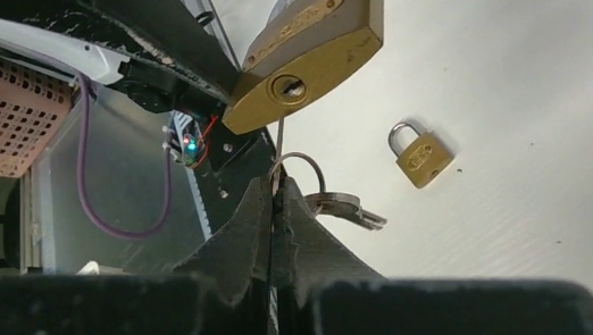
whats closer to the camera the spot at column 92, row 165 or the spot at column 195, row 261 spot at column 195, row 261
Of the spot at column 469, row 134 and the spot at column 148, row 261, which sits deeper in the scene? spot at column 148, row 261
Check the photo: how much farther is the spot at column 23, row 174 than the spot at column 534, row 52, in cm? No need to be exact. 60
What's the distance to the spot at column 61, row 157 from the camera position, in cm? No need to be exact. 89
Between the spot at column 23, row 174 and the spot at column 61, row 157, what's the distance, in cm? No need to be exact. 15
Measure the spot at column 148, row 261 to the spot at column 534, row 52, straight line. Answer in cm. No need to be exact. 50
